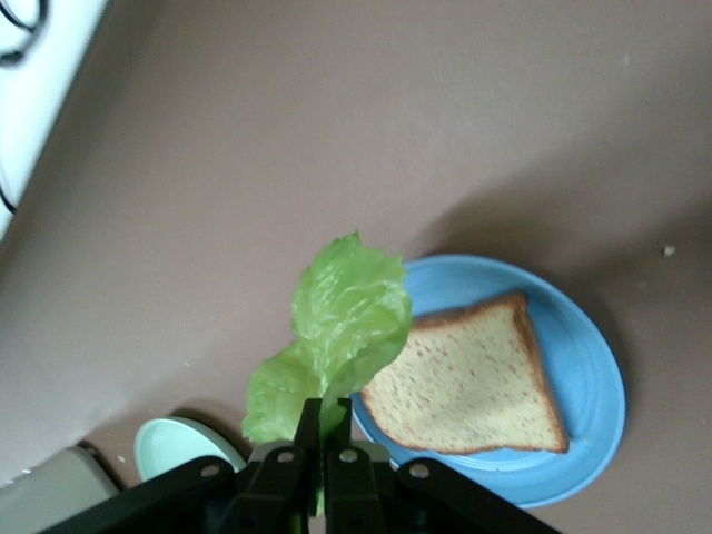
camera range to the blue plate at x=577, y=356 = 28.3 centimetres
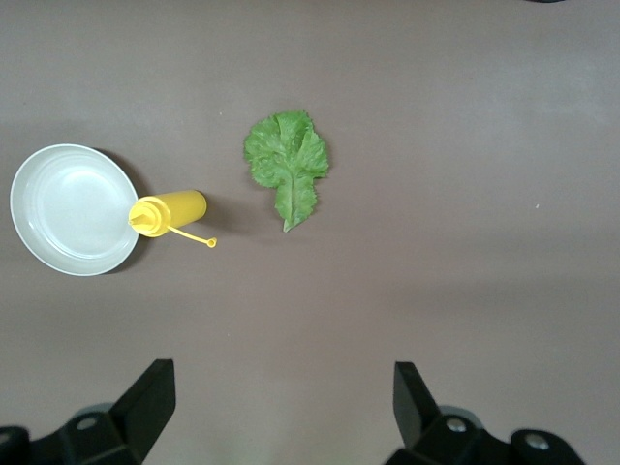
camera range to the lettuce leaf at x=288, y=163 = 53.6 centimetres
